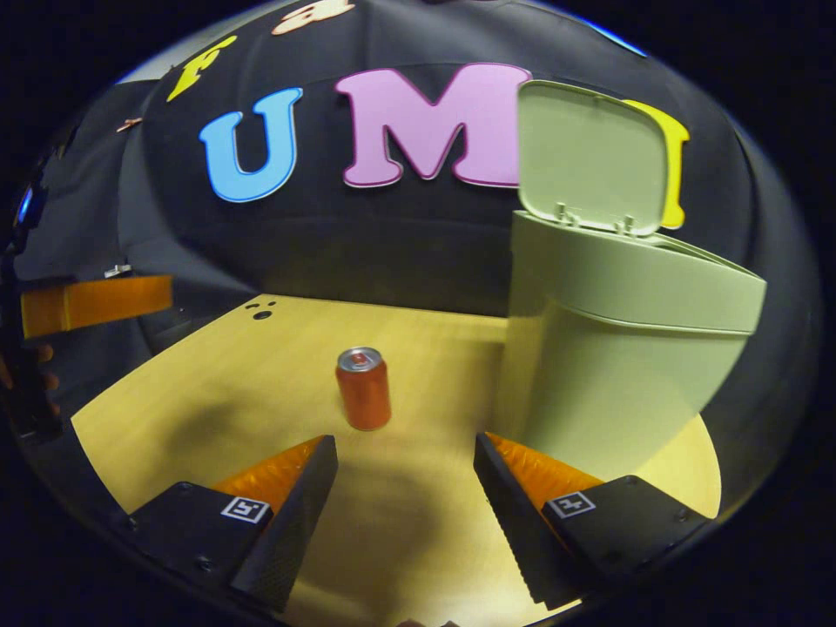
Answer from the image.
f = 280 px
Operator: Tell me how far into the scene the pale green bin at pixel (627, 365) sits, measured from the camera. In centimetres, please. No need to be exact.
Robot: 12 cm
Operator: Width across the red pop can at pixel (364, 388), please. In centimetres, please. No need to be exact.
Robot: 6 cm
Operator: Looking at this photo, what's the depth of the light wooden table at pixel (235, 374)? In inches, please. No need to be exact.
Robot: 19 in
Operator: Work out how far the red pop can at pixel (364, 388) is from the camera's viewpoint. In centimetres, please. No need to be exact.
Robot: 33 cm
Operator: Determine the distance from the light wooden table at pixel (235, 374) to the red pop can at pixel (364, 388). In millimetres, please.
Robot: 319 mm
